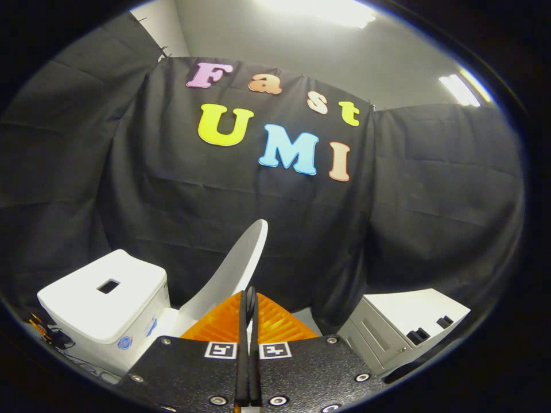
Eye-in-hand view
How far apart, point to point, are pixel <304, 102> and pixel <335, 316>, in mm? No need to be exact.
1829 millimetres.
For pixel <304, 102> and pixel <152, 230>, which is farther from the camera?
Pixel <304, 102>.
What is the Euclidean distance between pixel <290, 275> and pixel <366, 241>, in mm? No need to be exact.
592 millimetres.
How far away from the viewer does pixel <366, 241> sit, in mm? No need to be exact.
1192 millimetres.
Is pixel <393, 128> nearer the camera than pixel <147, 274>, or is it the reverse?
Pixel <147, 274>.
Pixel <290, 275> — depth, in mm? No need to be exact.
1153 millimetres.
